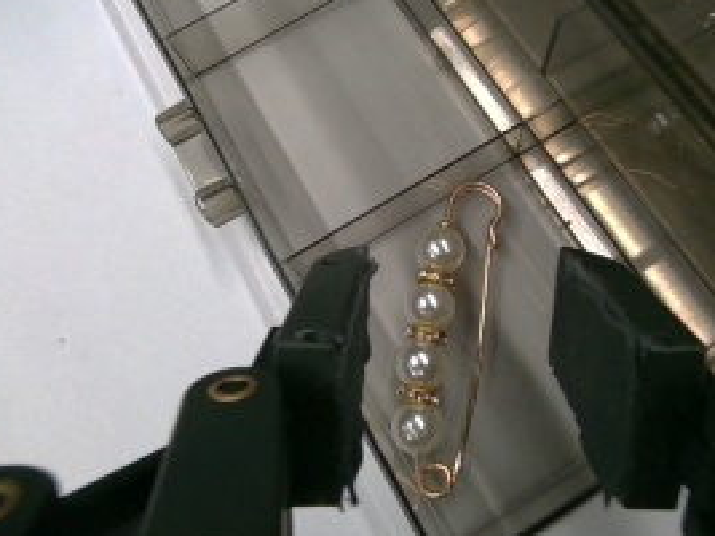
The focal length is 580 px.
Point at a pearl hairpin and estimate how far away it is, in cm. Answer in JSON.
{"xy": [419, 430], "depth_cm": 13.3}
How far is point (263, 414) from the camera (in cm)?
6.3
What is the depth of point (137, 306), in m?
0.151
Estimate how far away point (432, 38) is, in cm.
16.7
